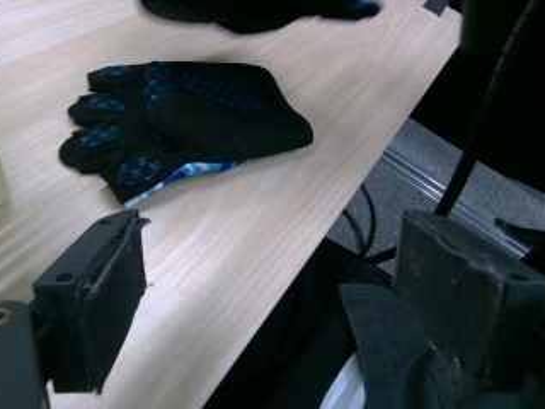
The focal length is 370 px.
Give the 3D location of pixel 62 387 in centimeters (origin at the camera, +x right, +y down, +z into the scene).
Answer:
(-3.8, 3.3, 6.3)

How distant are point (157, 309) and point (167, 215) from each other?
0.044m

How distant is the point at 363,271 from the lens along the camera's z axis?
0.288 m

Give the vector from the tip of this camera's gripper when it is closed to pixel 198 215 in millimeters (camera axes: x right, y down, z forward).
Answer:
(-35, -2, 58)

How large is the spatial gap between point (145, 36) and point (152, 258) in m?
0.161

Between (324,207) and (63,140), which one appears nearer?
(63,140)

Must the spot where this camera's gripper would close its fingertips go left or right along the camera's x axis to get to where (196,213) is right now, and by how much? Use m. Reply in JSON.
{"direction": "left", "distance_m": 0.035}

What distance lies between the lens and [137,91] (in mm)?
192

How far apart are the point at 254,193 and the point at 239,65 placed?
90mm

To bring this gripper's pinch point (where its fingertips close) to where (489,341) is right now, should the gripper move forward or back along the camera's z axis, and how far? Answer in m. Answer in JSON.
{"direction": "back", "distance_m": 0.045}

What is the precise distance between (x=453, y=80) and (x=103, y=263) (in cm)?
107.0

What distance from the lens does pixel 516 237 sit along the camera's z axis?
1.082 metres

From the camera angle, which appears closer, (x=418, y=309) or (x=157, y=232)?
(x=418, y=309)

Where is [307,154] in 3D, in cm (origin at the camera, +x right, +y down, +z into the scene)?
(2.0, -2.9, 22.0)

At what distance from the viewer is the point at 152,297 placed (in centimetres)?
14.4

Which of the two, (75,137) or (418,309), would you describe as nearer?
(418,309)

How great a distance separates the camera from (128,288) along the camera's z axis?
0.087m

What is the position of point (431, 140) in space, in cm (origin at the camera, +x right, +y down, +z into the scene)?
(51.5, -20.8, 125.1)

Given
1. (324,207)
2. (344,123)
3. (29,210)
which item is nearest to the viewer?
(29,210)

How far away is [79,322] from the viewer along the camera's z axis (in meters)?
0.062

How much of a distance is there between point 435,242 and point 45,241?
0.140 m

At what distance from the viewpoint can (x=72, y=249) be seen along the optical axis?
7.3cm

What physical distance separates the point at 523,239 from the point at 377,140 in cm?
104.3

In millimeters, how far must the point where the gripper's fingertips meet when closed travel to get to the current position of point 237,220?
66

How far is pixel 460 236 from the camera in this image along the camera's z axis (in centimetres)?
8.6

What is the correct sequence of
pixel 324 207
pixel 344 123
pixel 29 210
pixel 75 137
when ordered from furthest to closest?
pixel 344 123 > pixel 324 207 > pixel 75 137 > pixel 29 210

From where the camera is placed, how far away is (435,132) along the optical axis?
1096mm
